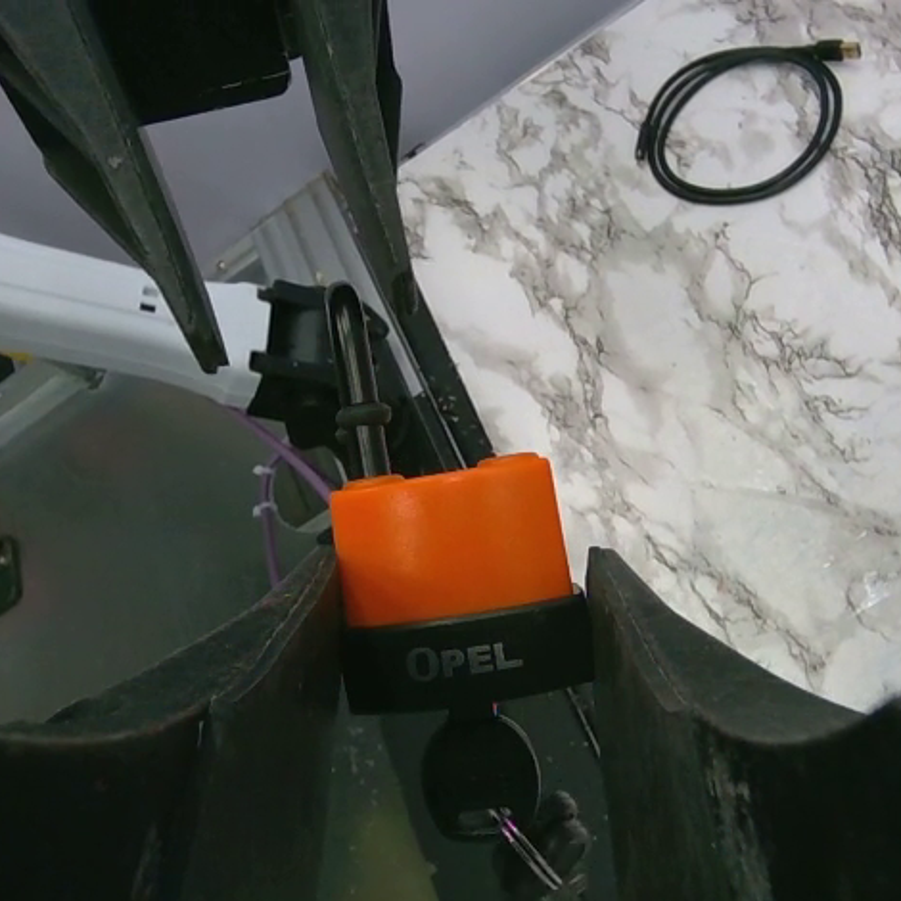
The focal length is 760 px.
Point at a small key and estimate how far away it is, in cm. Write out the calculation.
Position in the image: (482, 765)
Edges: (425, 783), (537, 772)
Apparent size = √((537 − 425)² + (783 − 772)²) = 113 px
Physical size ≈ 2.1 cm
Depth = focal length × physical size ÷ apparent size = 760 × 2.1 ÷ 113 = 14.1 cm
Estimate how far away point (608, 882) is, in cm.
41.3
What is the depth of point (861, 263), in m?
0.481
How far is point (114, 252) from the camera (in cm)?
68.9
